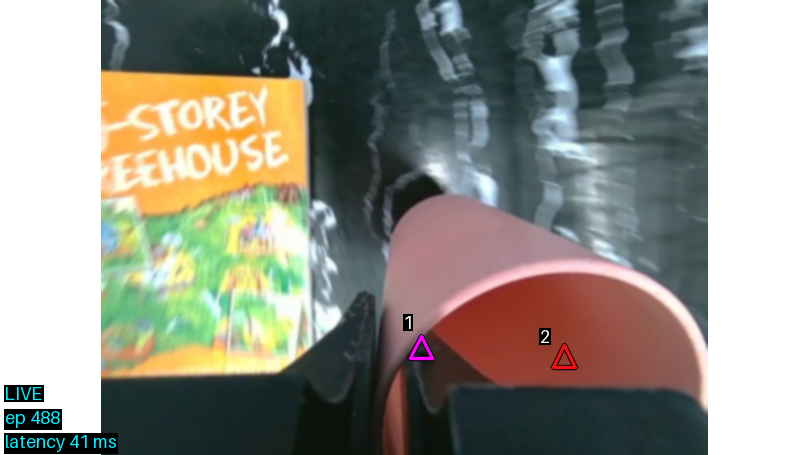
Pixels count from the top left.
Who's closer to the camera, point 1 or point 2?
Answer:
Point 1.
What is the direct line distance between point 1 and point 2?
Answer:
74 mm.
